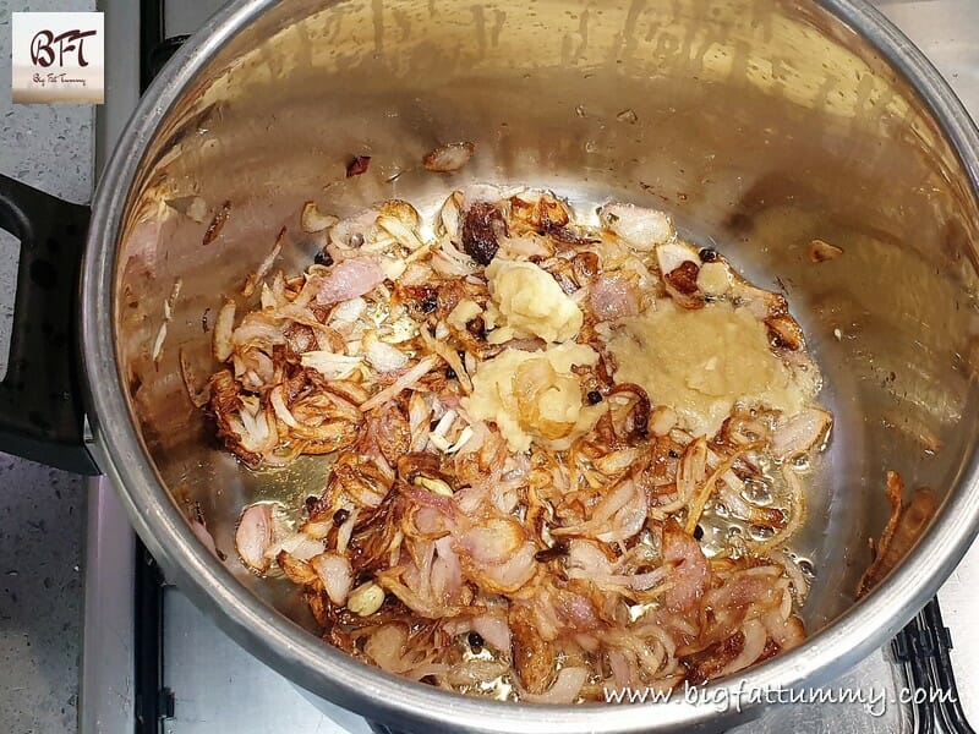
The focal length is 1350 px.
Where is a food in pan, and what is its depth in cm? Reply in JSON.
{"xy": [526, 447], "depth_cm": 41.0}
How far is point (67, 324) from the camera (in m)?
0.34
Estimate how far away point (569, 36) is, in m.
0.41
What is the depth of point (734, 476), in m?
0.41
